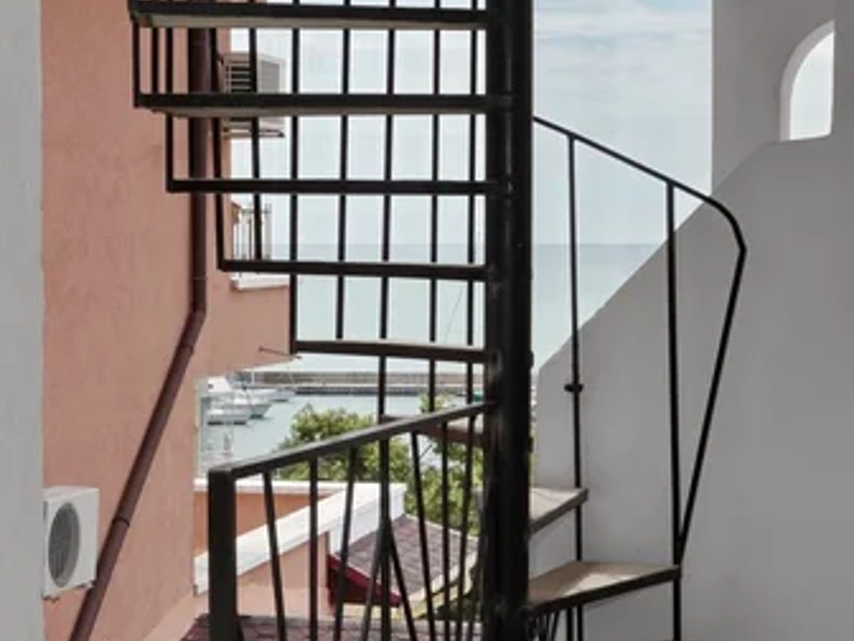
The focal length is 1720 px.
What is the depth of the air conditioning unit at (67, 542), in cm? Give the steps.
Edges: (58, 487), (57, 598)
Real size ≈ 35.6 cm
Size in the image = √((58 − 57)² + (598 − 487)²) = 111 px
Distance from the camera = focal length × real size ÷ size in the image = 1720 × 35.6 ÷ 111 = 551.6 cm
